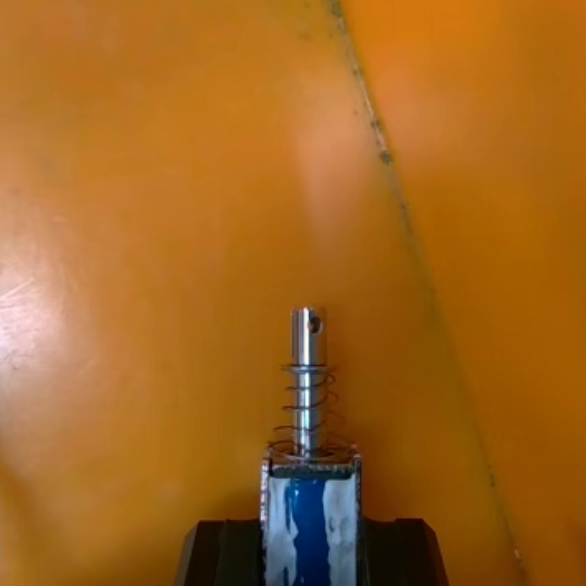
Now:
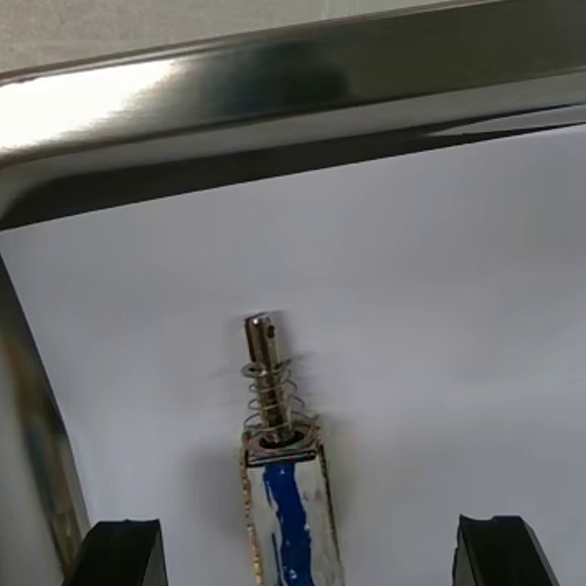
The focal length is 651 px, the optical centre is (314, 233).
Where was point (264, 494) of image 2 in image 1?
moved
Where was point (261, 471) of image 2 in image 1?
moved
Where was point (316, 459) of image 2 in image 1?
moved
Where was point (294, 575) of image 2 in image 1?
moved
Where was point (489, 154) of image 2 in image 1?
out of view
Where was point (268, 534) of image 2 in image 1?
moved
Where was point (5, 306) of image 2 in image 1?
out of view
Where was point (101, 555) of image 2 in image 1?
on the gripper
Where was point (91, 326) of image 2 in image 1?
out of view
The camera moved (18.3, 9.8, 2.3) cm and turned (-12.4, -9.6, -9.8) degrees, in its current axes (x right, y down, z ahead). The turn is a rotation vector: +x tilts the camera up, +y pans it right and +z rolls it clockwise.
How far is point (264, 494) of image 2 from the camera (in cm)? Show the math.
Same point in image 1: it moved, so can't triangulate
Depth ≈ 11.5 cm
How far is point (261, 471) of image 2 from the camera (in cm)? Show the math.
Same point in image 1: it moved, so can't triangulate
Depth ≈ 11.5 cm
